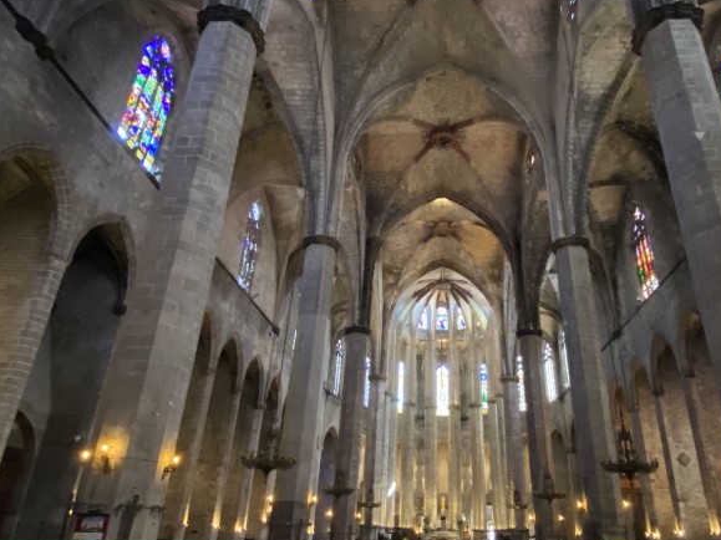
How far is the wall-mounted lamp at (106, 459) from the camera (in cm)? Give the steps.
Edges: (106, 444), (106, 474)
Real span ~ 38.2 cm
Span in the image = 474 - 444 = 30 px
Focal length ~ 570 px
Distance = focal length * real span / span in the image = 570 * 38.2 / 30 = 725.8 cm
